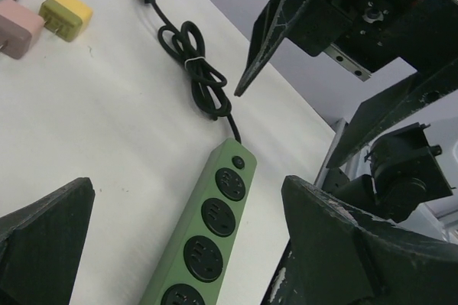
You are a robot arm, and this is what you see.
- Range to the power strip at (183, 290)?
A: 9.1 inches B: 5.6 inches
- A: 9.1 inches
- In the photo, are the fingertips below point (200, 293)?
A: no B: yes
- A: no
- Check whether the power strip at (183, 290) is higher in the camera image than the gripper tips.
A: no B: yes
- A: no
